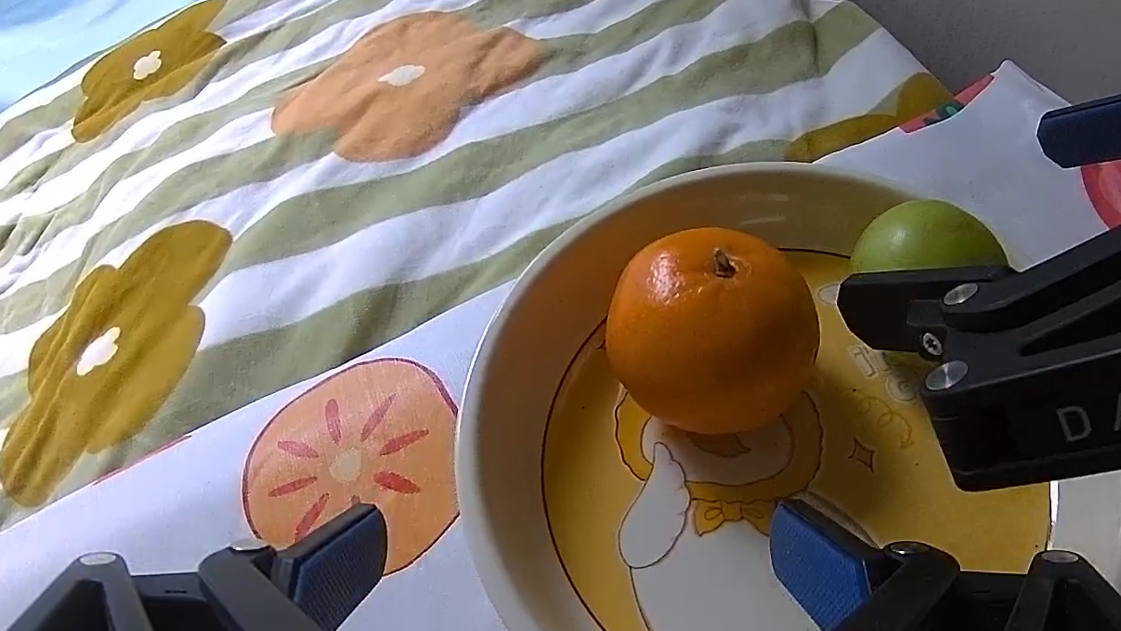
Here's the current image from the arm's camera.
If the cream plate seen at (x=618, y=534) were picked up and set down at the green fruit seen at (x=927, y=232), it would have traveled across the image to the right.
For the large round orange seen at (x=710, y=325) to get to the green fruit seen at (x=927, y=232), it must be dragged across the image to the right.
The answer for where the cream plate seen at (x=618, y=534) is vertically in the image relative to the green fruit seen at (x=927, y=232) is down.
